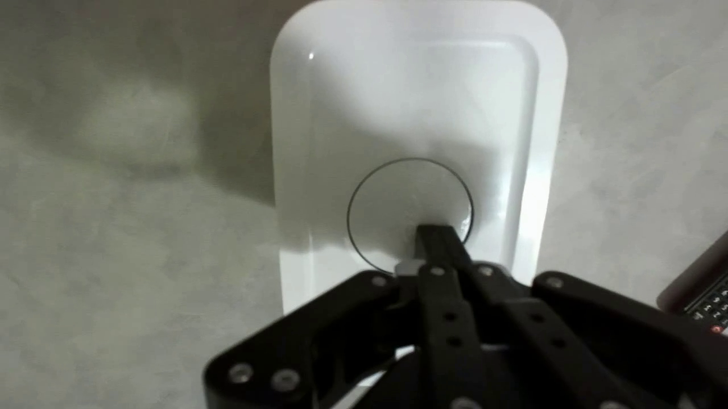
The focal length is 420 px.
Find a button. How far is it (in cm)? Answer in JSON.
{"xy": [396, 205], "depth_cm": 17.7}
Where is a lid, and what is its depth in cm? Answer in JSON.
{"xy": [407, 119], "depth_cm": 16.7}
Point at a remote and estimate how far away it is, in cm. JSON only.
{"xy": [706, 292], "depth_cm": 34.6}
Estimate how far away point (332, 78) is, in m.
0.161
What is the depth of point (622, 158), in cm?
32.7
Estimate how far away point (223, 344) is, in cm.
37.6
